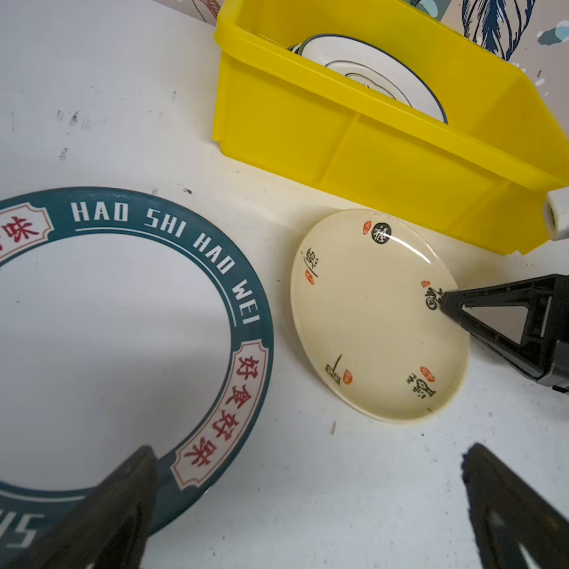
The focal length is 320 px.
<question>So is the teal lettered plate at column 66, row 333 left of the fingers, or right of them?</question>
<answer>Left</answer>
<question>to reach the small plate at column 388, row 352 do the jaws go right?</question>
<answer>Yes</answer>
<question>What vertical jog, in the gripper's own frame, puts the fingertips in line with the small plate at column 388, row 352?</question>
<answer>Down: 6.7 cm</answer>
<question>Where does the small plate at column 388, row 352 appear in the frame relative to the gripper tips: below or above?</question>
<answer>Above</answer>
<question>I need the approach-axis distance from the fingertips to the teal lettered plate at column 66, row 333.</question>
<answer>About 7.9 cm</answer>
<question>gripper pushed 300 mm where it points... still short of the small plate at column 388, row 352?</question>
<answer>No</answer>
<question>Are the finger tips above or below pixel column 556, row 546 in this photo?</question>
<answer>Above</answer>
